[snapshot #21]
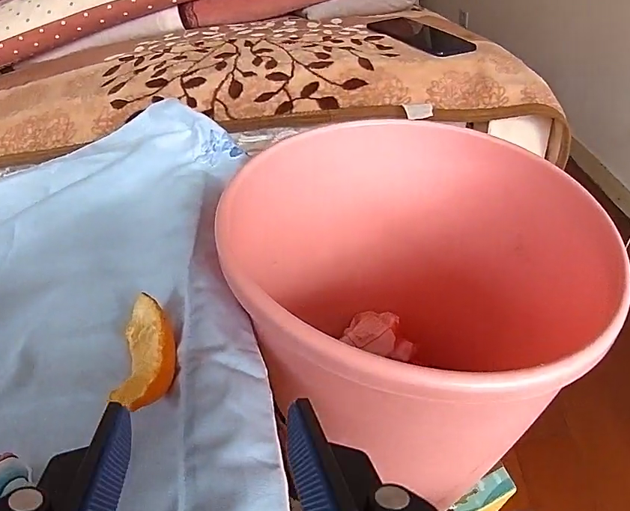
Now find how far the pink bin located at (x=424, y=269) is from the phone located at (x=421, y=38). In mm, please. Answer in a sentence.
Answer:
It's about 350 mm.
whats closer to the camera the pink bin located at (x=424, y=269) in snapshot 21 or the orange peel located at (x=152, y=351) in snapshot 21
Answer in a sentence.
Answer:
It looks like the orange peel is nearer.
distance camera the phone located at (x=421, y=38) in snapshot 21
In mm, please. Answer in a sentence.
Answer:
I'd estimate 547 mm.
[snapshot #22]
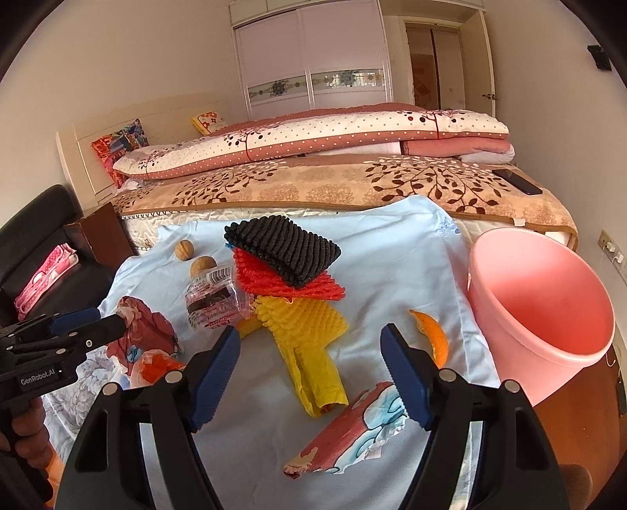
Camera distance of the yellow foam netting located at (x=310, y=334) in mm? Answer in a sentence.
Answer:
The camera is 174 mm from the yellow foam netting located at (x=310, y=334).
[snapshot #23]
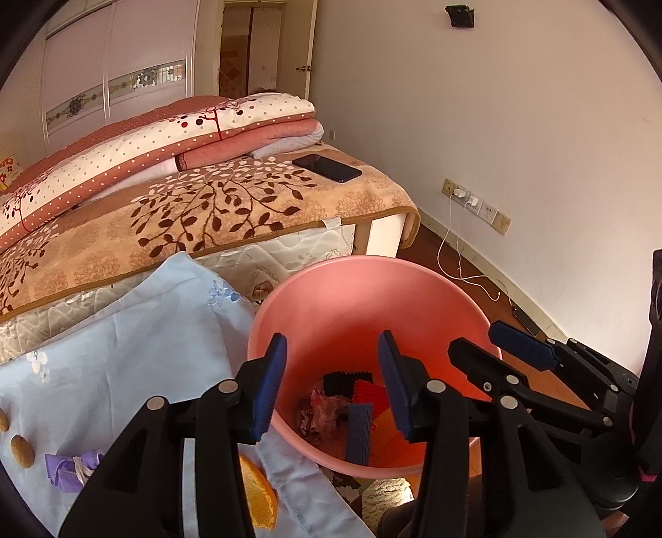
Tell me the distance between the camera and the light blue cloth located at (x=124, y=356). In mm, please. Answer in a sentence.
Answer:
It's roughly 183 mm from the lens.
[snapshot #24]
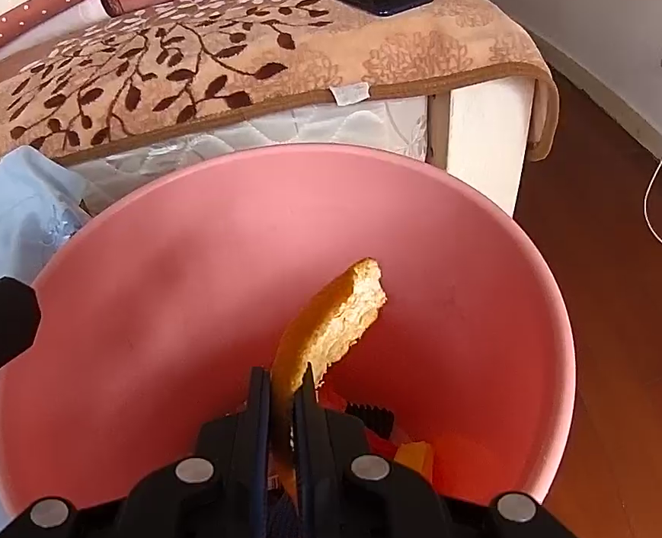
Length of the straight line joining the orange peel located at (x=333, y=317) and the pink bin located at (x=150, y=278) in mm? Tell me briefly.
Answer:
Just about 156 mm.
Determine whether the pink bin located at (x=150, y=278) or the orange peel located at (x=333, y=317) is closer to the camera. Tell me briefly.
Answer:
Should be the orange peel.
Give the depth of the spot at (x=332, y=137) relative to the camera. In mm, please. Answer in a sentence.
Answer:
The camera is 444 mm from the spot at (x=332, y=137).
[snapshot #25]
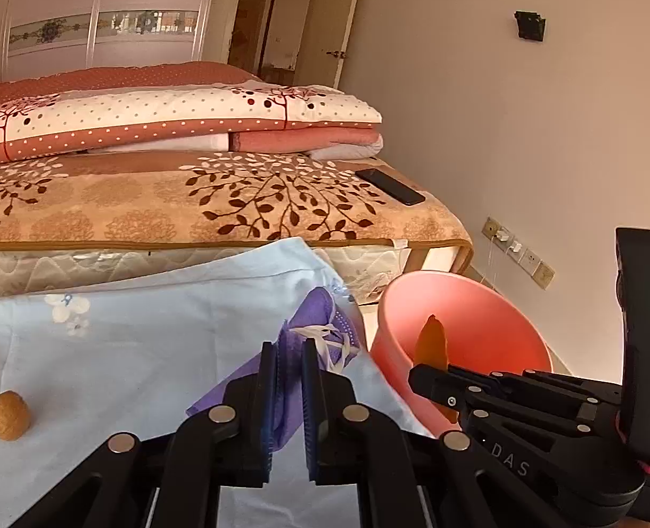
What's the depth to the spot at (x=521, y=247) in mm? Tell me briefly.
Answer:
Roughly 1217 mm.
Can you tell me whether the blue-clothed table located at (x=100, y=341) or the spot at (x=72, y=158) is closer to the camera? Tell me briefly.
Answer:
The blue-clothed table located at (x=100, y=341), I think.
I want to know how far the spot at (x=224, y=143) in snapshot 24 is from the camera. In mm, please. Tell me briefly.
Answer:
Roughly 428 mm.
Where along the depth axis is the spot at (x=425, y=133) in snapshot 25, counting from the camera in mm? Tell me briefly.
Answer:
Around 1710 mm.
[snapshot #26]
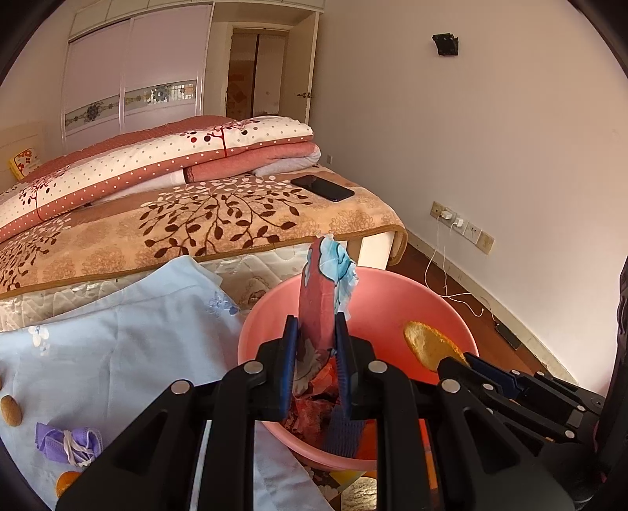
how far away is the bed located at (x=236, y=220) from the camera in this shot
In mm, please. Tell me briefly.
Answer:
417 mm.
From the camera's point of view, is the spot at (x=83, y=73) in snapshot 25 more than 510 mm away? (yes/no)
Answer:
Yes.
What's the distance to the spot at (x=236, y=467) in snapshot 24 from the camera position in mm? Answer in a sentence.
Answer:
The spot at (x=236, y=467) in snapshot 24 sits about 81 mm away.
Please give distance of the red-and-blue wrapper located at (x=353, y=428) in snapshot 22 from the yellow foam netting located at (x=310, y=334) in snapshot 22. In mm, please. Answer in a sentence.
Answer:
They're about 76 mm apart.
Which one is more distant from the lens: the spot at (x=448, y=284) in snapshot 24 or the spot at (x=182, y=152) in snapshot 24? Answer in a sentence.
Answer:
I think the spot at (x=182, y=152) in snapshot 24.
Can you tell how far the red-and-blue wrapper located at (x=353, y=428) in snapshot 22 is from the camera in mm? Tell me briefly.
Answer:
118 mm, roughly.
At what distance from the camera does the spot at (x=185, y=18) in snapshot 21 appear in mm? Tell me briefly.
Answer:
Roughly 628 mm from the viewpoint.
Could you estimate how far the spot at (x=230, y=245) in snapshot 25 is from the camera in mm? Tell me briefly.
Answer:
Roughly 461 mm.
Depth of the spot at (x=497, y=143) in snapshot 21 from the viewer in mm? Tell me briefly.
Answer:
Close to 296 mm.
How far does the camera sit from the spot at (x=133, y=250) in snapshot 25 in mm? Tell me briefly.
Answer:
Looks like 418 mm.
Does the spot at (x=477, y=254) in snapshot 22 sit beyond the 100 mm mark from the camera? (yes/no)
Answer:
Yes.
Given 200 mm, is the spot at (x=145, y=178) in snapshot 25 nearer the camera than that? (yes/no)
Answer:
No.
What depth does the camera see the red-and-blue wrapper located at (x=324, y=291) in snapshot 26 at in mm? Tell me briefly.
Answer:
Around 118 mm.
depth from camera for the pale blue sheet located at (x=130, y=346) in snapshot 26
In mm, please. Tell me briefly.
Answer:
188 mm.
